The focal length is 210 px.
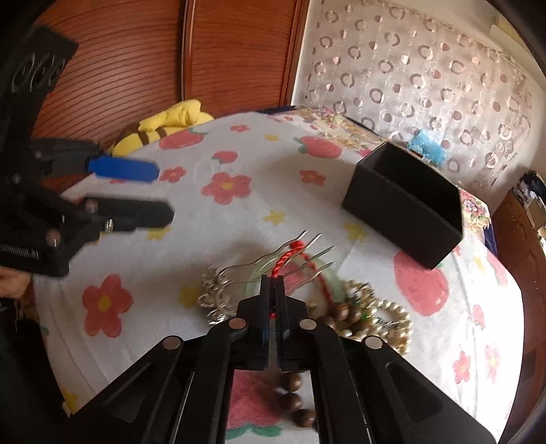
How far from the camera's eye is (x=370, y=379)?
0.051m

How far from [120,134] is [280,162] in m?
0.510

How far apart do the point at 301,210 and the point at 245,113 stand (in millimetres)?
306

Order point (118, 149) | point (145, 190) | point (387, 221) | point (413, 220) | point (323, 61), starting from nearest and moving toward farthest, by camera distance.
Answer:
point (413, 220), point (387, 221), point (145, 190), point (118, 149), point (323, 61)

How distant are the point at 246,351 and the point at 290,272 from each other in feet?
0.318

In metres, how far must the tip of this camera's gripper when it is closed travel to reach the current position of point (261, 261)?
0.040

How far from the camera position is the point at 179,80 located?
0.638 m

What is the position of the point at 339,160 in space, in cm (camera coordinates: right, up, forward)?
(10.1, 10.6, 29.5)

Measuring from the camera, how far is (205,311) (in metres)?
0.133

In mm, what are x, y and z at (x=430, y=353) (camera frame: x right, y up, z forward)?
(134, -105, 117)

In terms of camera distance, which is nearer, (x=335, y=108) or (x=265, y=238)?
(x=265, y=238)

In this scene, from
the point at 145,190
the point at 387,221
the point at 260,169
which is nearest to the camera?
the point at 387,221

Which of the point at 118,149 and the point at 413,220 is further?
the point at 118,149

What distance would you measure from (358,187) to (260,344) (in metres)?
0.171

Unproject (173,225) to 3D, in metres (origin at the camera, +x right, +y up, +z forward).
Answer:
(-0.091, 0.005, 0.181)

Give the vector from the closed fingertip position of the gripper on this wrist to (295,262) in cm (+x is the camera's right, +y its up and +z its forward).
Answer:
(1.8, 1.0, 3.9)

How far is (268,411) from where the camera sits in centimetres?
9.3

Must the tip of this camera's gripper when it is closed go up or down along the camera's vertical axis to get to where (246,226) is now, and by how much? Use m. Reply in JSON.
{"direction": "up", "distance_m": 0.040}

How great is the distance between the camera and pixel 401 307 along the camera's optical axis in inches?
5.54

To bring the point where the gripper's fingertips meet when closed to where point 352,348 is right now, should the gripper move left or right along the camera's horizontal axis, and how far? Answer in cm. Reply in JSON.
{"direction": "right", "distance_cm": 3.1}

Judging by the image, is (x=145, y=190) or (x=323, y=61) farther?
(x=323, y=61)

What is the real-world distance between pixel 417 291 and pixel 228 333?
177 millimetres

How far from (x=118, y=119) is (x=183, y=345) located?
852mm

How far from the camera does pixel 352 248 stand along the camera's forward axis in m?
0.185

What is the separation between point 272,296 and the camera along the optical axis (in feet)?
0.337

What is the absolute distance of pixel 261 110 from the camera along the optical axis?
3.404 ft

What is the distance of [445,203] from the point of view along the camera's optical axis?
0.717 feet
